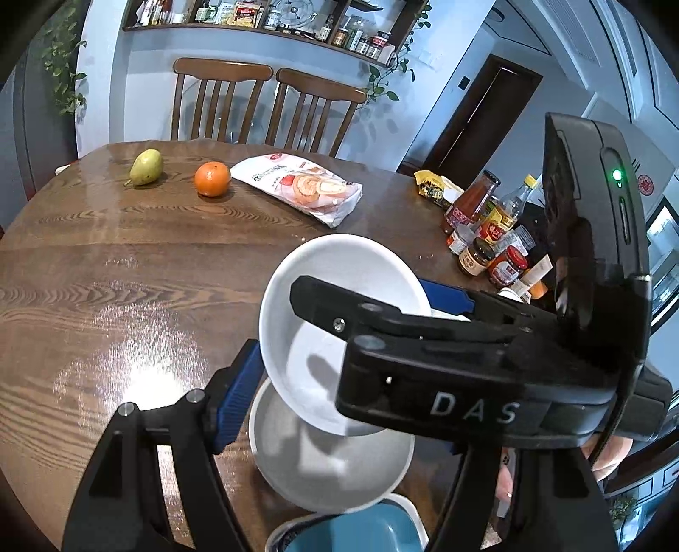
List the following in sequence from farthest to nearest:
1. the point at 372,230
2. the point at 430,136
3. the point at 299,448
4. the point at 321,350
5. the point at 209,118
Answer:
1. the point at 430,136
2. the point at 209,118
3. the point at 372,230
4. the point at 299,448
5. the point at 321,350

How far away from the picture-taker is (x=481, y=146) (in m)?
2.58

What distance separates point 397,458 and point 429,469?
9.2cm

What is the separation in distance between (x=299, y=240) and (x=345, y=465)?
0.984 feet

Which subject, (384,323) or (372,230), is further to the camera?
(372,230)

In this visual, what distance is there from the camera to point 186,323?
0.775ft

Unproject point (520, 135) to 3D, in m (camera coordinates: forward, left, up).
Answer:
(1.984, -1.931, 1.516)

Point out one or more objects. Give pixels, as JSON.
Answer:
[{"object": "blue dish", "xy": [361, 530]}]

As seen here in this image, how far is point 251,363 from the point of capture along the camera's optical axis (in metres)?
0.10

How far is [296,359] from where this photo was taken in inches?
6.17

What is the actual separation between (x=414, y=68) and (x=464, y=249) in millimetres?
1174

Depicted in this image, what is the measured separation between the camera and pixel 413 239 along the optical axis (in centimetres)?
50.6

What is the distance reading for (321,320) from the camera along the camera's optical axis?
0.318ft

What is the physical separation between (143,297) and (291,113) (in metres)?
1.16

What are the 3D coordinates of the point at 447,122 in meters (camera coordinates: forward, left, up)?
(2.868, -1.448, 2.098)

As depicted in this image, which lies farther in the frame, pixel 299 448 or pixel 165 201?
pixel 165 201

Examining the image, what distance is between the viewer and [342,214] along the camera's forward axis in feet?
1.34

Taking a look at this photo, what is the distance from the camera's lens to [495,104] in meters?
2.31
